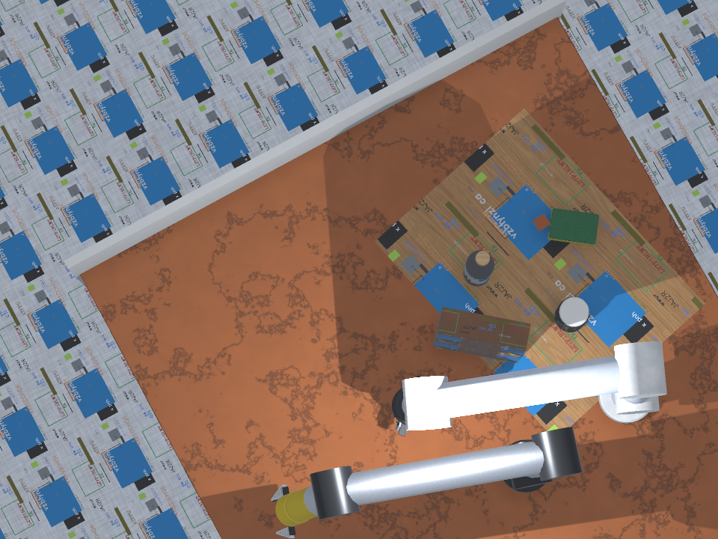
The jar at [571, 314] lies at roughly 4.80 meters from the camera.
A string stretched from the sponge at [573, 227] to the block at [541, 222] would measure 0.07 meters.
The Euclidean distance from the spot at [429, 398] to the box at [481, 335] measures 0.28 meters.
The block at [541, 222] has a depth from the camera of 4.90 meters.
